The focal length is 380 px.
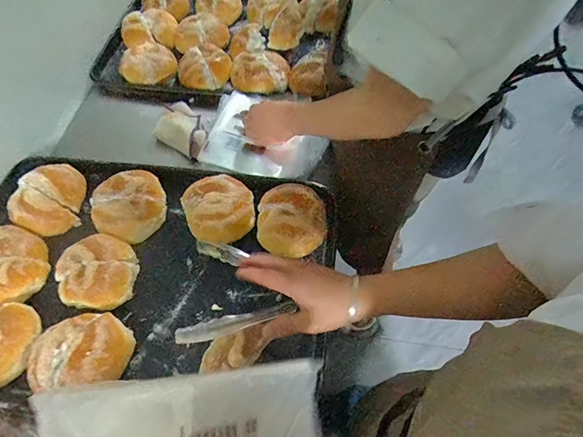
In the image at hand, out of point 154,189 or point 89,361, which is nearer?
point 89,361

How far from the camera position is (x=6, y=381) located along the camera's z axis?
517 millimetres

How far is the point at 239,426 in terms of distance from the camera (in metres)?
0.28

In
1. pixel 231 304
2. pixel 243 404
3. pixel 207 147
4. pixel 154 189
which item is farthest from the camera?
pixel 207 147

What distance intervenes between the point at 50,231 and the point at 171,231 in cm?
19.8

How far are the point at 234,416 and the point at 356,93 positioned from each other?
409mm

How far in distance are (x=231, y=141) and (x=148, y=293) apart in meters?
0.31

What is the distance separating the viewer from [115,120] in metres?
0.81

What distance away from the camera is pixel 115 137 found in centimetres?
79.9

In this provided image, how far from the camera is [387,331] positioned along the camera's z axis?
38.9cm

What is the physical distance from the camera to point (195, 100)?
82.4cm

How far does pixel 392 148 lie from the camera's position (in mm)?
632

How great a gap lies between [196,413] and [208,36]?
81.2 cm

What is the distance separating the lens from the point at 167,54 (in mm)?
838

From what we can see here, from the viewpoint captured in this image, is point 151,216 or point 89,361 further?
point 151,216

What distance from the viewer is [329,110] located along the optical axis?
571 mm

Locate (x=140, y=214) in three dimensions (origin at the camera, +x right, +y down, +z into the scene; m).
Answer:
(-0.243, -0.007, 0.618)

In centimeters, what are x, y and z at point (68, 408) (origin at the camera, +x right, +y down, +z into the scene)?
(-13.1, 11.2, 22.6)

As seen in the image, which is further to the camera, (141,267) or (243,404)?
(141,267)

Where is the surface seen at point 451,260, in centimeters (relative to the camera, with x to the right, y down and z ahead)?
(16.8, 4.5, 40.4)

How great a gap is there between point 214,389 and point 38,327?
0.43m

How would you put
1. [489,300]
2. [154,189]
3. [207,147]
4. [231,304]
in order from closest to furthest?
[489,300] < [231,304] < [154,189] < [207,147]

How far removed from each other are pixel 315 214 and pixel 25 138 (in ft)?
2.21
